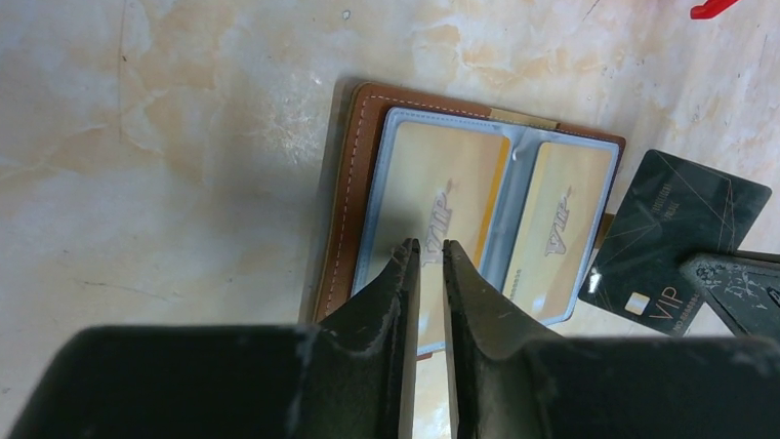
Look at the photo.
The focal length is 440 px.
in this photo, which way does the dark credit card have to slide to end up at the brown wallet: right or left? Answer: Left
compared to the dark credit card, is the brown wallet closer to or farther from the camera? Answer: Closer
Looking at the picture, is the dark credit card down or up from the brown wallet? Just say which. Answer: Down
